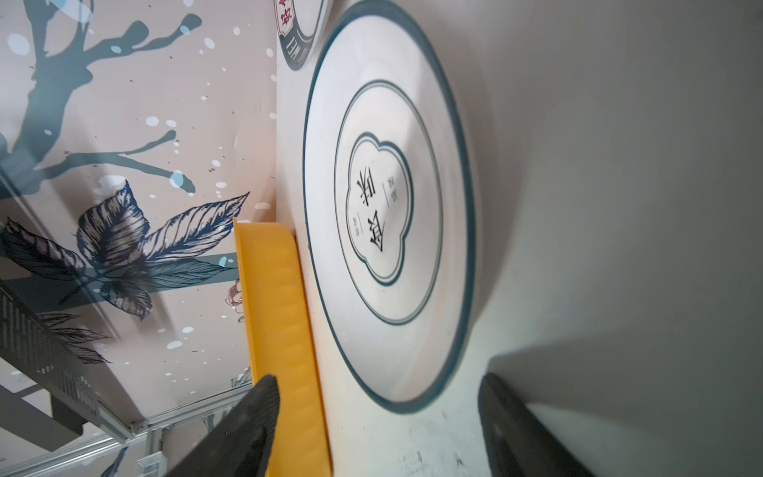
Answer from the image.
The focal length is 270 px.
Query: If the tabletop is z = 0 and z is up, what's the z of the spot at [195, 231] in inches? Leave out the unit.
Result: 5.3
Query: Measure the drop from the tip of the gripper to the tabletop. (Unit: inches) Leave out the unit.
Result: 1.4
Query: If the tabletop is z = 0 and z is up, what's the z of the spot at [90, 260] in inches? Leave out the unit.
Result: 11.3
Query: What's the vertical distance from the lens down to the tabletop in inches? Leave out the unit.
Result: 2.9
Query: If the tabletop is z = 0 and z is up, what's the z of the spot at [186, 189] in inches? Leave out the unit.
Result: 5.2
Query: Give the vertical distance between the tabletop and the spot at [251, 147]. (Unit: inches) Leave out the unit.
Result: 1.3
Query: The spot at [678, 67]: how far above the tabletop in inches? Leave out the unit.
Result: 0.0
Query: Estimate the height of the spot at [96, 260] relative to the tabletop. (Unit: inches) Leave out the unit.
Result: 11.1
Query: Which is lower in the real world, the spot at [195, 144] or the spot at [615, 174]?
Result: spot at [615, 174]
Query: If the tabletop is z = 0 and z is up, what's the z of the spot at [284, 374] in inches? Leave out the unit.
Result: 1.6
